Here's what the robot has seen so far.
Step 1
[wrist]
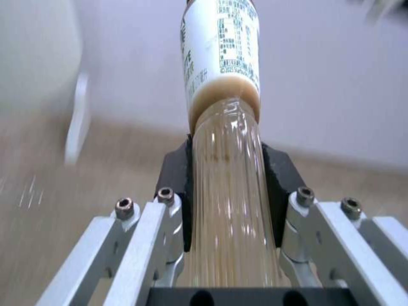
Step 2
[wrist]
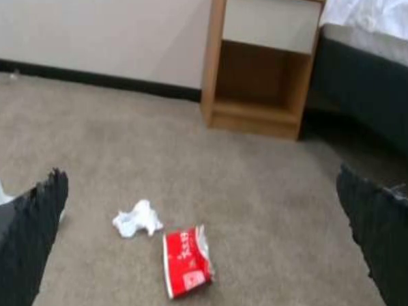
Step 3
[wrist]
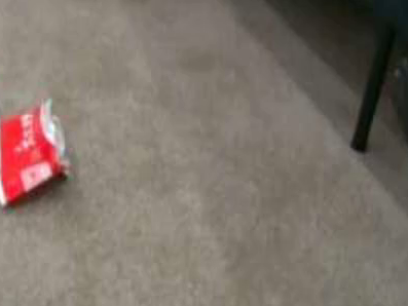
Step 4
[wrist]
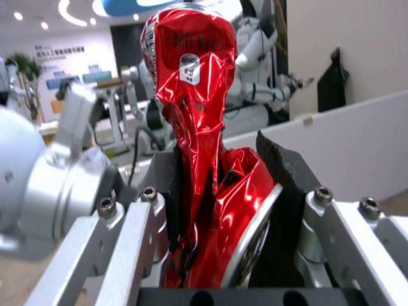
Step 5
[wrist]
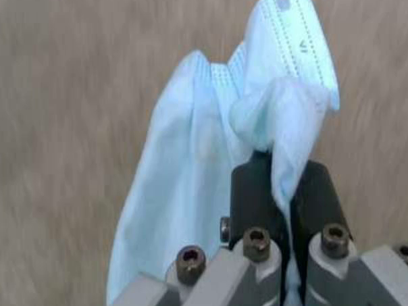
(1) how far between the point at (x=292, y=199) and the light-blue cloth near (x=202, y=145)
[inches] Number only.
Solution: 1.6
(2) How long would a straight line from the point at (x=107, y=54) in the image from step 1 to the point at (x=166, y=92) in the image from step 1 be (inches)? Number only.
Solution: 6.8
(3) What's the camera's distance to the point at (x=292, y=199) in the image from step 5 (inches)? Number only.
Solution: 4.1
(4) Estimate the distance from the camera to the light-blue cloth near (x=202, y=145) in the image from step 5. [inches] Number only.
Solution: 5.0
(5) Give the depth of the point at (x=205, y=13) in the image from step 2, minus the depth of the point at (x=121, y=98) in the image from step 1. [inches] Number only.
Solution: 37.7
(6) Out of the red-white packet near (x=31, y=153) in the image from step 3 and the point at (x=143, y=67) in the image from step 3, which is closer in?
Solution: red-white packet near (x=31, y=153) in the image from step 3
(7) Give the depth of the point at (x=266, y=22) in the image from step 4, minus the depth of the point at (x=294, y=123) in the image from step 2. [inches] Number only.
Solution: -11.2
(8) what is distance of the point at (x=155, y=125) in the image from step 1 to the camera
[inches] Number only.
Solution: 25.5
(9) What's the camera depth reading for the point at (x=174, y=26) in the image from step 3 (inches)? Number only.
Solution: 45.7
